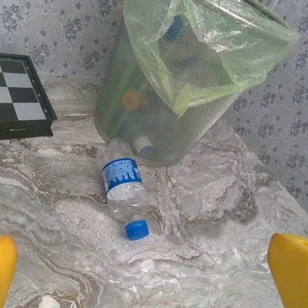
(1) For this frame, decide whether the end effector is aligned with the thin liner at (243, 56) to within 0.05 m.
A) No
B) Yes
Solution: A) No
(2) Robot self-check: advance 0.1 m in gripper direction; still short of the thin liner at (243, 56)?
A) Yes
B) No
Solution: A) Yes
